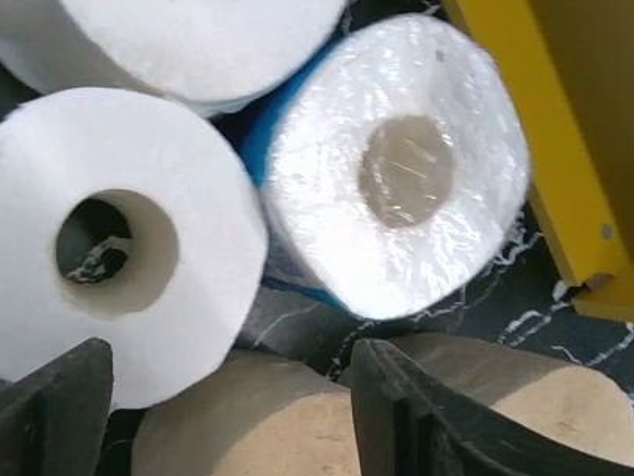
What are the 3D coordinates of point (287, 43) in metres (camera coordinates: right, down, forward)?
(-0.011, -0.067, 0.216)

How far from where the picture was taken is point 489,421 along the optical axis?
92 mm

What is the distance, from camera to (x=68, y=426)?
106mm

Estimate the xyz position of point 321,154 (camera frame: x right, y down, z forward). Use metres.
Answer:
(0.001, -0.028, 0.214)

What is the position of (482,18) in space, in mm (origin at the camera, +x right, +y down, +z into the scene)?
(93, -124, 366)

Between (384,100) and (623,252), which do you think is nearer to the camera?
(384,100)

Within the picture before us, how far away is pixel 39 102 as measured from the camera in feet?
0.602

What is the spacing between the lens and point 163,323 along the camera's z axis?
0.662ft

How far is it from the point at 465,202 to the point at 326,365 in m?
0.141

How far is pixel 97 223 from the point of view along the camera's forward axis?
0.939 ft

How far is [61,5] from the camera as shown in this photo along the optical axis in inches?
7.26

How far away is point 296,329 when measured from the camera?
0.333 metres

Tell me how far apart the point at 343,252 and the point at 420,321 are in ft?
0.535

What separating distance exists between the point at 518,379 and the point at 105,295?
17.6cm

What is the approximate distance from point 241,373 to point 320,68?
130mm

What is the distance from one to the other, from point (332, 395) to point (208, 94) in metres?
0.115

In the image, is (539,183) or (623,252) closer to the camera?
(539,183)

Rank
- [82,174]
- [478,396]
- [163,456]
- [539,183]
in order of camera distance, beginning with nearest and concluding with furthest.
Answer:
1. [82,174]
2. [163,456]
3. [478,396]
4. [539,183]

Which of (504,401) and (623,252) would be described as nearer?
(504,401)

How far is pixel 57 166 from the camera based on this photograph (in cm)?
18.6

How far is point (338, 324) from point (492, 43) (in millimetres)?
184

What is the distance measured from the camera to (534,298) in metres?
0.405

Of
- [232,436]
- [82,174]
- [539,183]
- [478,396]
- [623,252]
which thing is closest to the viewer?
[82,174]
